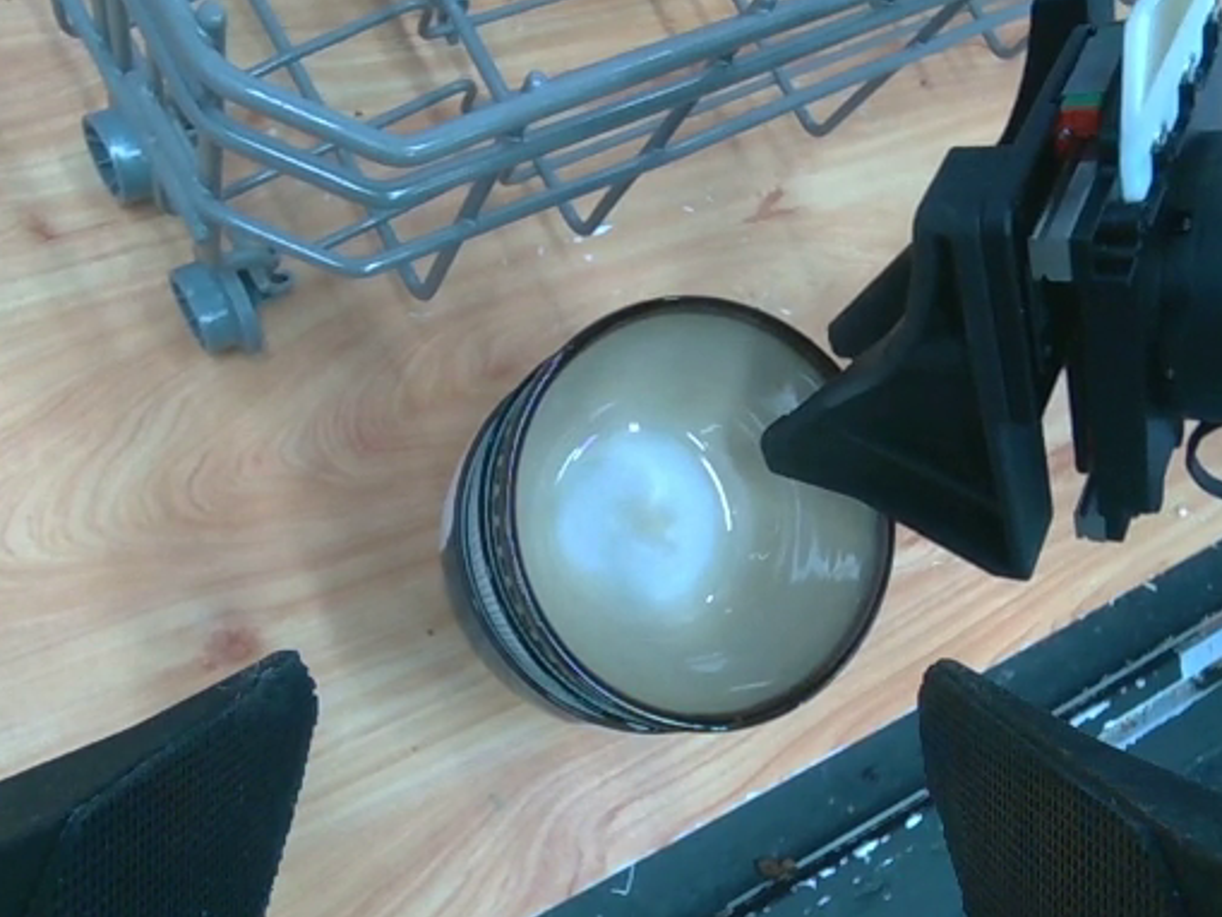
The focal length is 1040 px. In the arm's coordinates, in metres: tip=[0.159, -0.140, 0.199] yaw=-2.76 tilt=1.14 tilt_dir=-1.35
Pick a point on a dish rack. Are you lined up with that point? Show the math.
Dish rack: at (502, 147)
Spot straight below the gripper: (406, 736)
Offset right in the image ~ -0.008 m, after correcting for the viewing angle (in raw pixels, the point is right of the landing spot)
Offset up in the image ~ 0.119 m
Image right, in the arm's axes = (cos(yaw), sin(yaw)) = (cos(-2.76), sin(-2.76)) = (-0.928, -0.372)
Image up, in the arm's axes = (-sin(yaw), cos(yaw)) = (0.372, -0.928)
Move = offset right * image right + offset up * image up = -0.008 * (-0.928, -0.372) + 0.119 * (0.372, -0.928) = (0.052, -0.107) m
New position = tip + move = (0.159, -0.140) + (0.052, -0.107) = (0.211, -0.247) m
Length of the move = sqrt(0.052**2 + (-0.107)**2) = 0.119 m
Lined up (within 0.02 m)? 0.119 >= 0.02, so no
